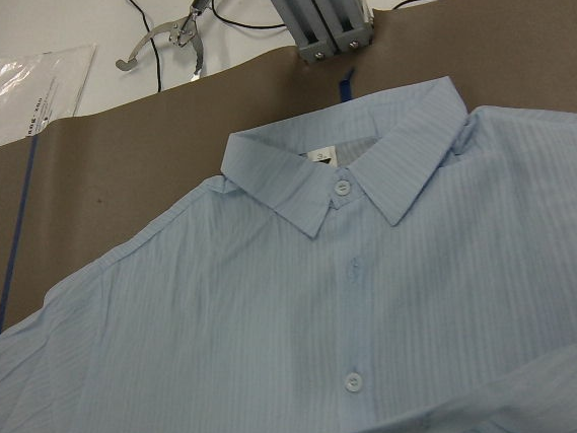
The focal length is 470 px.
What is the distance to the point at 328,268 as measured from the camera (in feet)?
1.193

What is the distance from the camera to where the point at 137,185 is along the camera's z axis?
19.00 inches

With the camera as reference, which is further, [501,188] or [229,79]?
[229,79]

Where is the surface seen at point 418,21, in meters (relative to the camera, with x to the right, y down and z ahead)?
(0.113, -0.169, 0.406)

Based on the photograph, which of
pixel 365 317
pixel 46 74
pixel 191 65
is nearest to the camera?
pixel 365 317

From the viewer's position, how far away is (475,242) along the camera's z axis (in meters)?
0.325

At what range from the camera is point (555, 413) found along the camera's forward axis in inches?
8.81

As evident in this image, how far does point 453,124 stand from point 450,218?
0.073 metres

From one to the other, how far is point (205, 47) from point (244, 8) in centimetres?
7.7

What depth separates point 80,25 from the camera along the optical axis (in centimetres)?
81.6

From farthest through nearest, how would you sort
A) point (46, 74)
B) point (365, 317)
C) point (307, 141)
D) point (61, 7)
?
point (61, 7), point (46, 74), point (307, 141), point (365, 317)

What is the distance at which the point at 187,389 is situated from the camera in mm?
378

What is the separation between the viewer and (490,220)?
325 millimetres

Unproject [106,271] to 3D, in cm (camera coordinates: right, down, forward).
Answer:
(-17.6, 5.3, 45.7)

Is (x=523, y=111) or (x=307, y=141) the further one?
(x=307, y=141)

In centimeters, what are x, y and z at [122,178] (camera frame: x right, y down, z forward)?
(-17.5, -3.9, 49.5)

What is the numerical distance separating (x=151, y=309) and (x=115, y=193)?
141 mm

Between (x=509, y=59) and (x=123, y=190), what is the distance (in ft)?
1.239

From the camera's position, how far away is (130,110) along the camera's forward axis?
20.70 inches

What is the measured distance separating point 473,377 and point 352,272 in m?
0.108

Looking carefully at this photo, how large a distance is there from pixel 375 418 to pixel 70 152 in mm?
439

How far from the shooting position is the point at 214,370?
37.3cm
